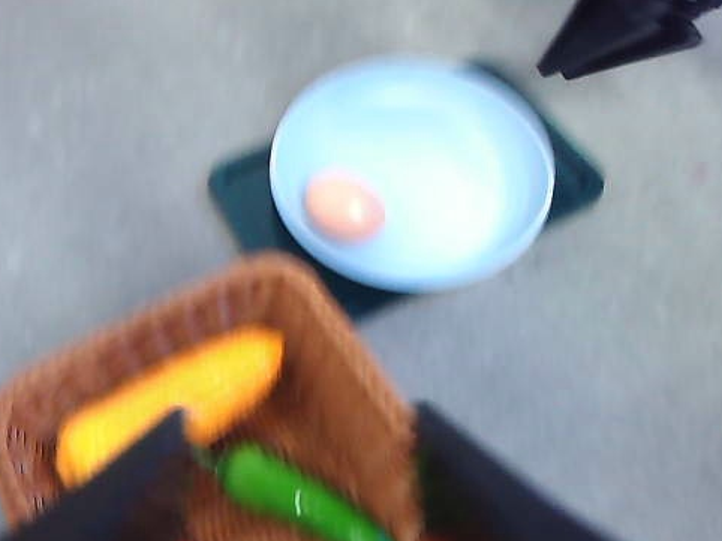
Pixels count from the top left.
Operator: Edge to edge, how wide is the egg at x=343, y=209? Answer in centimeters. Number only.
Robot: 4.9
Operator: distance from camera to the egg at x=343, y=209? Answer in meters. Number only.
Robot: 0.475
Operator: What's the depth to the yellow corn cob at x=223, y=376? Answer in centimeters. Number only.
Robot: 38.6
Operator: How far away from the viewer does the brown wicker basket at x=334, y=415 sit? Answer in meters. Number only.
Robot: 0.402
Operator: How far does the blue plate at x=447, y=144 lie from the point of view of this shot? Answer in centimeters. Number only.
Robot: 55.3
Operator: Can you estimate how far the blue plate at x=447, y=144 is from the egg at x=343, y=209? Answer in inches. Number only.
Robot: 5.1
